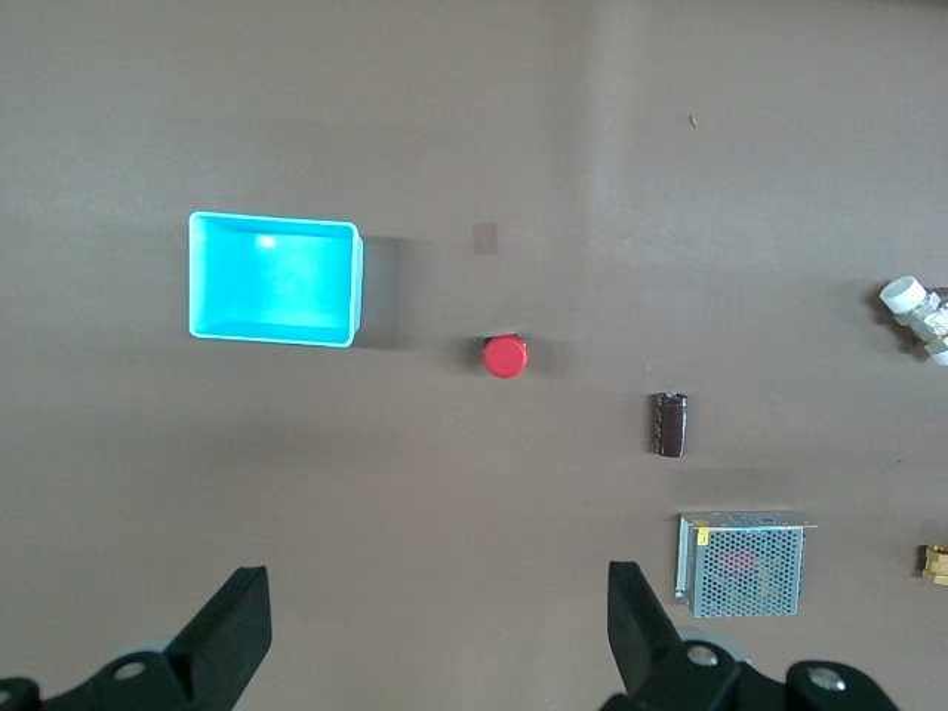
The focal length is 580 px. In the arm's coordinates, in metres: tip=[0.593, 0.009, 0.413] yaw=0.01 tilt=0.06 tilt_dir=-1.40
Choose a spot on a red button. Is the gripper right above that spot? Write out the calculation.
Red button: at (505, 351)
Where the gripper would land: (464, 361)
Offset right in the image ≈ 0.038 m
Offset up in the image ≈ 0.019 m
Image right, in the arm's axes = (cos(yaw), sin(yaw)) = (cos(0.01), sin(0.01)) = (1.000, 0.010)
Image up, in the arm's axes = (-sin(yaw), cos(yaw)) = (-0.010, 1.000)
Move = offset right × image right + offset up × image up = 0.038 × (1.000, 0.010) + 0.019 × (-0.010, 1.000) = (0.038, 0.019) m
Goal = tip + move = (0.593, 0.009) + (0.038, 0.019) = (0.631, 0.028) m
Distance to move = √(0.038² + 0.019²) = 0.042 m
Lined up (within 0.02 m)? 0.042 ≥ 0.02, so no
